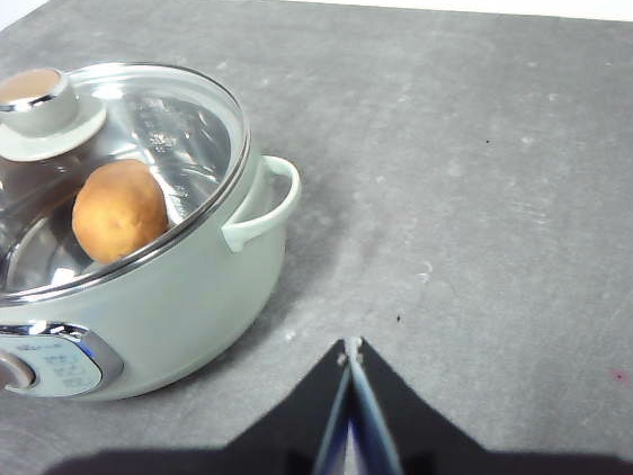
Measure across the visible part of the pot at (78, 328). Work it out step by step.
Real size: about 25.0 cm
Edge pixels: (141, 64), (141, 393)
Apparent size = 393 - 64 = 329 px
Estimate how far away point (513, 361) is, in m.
0.37
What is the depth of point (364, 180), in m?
0.51
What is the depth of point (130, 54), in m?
0.73
